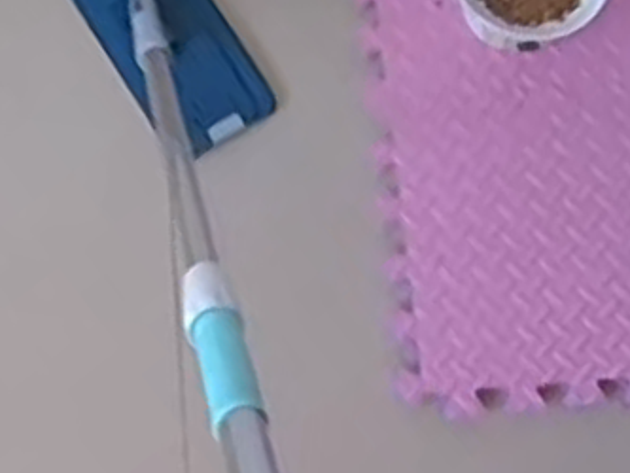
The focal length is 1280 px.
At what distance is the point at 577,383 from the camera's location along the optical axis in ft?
3.998

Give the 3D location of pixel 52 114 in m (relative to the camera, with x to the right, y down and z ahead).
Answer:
(-0.293, -0.136, 1.407)

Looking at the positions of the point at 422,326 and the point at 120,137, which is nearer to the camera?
the point at 422,326

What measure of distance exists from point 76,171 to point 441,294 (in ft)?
1.430

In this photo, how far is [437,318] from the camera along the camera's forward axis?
3.981ft

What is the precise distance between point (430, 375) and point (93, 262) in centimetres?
37.1

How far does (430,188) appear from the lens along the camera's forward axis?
4.073ft

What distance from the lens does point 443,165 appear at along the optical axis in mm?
1252

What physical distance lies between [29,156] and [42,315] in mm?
199

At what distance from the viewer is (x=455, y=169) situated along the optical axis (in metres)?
1.250

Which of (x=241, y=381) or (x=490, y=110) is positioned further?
(x=490, y=110)

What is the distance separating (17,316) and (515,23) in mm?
583

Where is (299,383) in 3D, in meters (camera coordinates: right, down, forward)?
(-0.016, 0.150, 1.335)

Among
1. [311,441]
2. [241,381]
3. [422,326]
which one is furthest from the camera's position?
[311,441]

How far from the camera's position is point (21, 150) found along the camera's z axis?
4.599 ft

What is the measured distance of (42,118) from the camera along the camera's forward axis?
140.8 centimetres

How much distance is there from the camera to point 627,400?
47.99 inches

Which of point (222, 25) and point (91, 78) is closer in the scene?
point (222, 25)

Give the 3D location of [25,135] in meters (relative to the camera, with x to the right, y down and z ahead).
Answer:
(-0.322, -0.112, 1.406)

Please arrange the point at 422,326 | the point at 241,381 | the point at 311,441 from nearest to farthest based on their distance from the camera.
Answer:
1. the point at 241,381
2. the point at 422,326
3. the point at 311,441

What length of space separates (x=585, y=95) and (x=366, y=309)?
1.023 feet

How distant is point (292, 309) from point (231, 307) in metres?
0.593

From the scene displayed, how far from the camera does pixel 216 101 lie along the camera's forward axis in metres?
1.256
